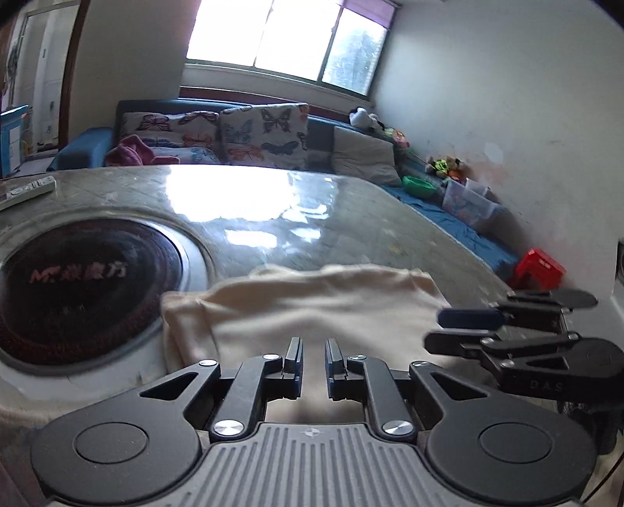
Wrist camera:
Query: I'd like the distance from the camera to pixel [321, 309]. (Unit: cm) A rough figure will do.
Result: Approximately 23 cm
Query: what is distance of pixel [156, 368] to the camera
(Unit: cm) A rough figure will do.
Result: Approximately 17 cm
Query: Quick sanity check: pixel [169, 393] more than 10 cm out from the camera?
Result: No
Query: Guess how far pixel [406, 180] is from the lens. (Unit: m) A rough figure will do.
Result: Approximately 2.08 m
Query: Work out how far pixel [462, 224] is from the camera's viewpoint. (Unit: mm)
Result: Approximately 1844 mm
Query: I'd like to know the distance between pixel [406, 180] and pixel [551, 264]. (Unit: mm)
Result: Approximately 1249 mm
